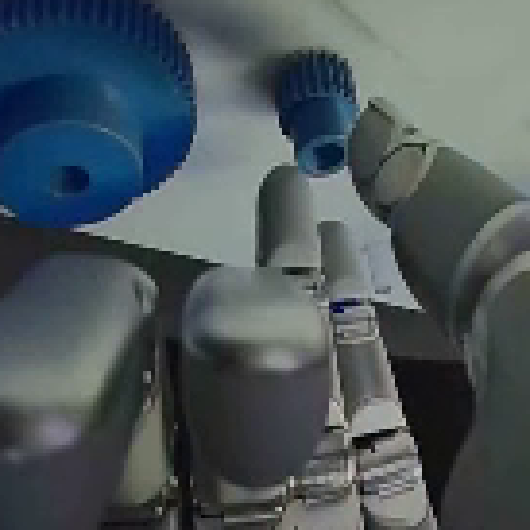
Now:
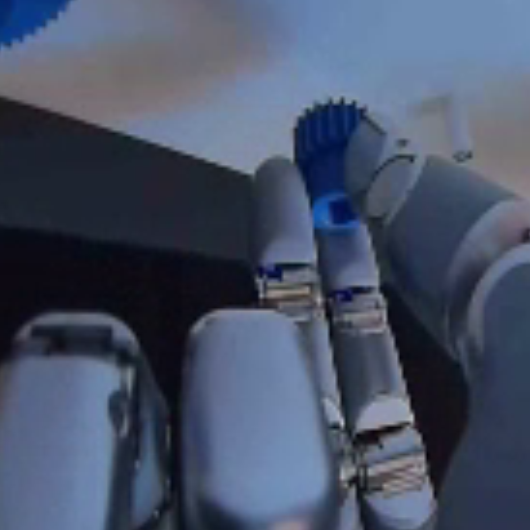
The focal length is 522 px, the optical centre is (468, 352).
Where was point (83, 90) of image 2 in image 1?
[161, 226]
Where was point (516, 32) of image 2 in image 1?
[500, 152]
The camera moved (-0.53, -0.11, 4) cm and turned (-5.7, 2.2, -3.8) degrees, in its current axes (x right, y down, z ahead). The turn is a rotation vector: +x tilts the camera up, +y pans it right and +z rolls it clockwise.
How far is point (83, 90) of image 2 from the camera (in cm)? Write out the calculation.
Match in image 1: (161, 226)
Lens distortion: too large to triangulate
Depth by eye ≈ 11.1 cm
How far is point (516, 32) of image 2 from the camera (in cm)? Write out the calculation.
Match in image 1: (500, 152)
Lens distortion: too large to triangulate
Depth by eye ≈ 15.2 cm
